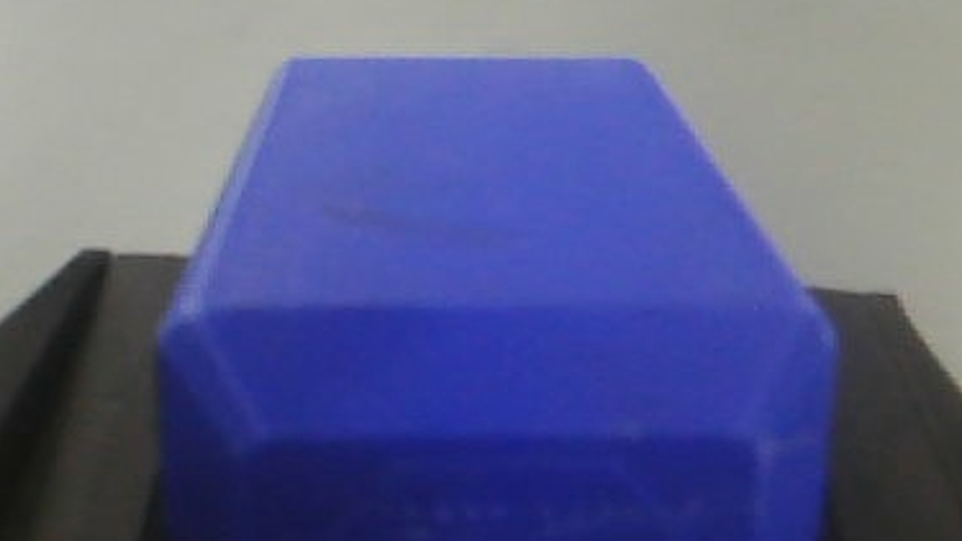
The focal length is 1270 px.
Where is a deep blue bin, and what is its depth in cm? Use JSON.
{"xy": [501, 370], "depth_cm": 7.9}
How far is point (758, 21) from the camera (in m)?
1.968
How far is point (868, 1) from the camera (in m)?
2.037
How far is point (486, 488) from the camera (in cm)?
7.7
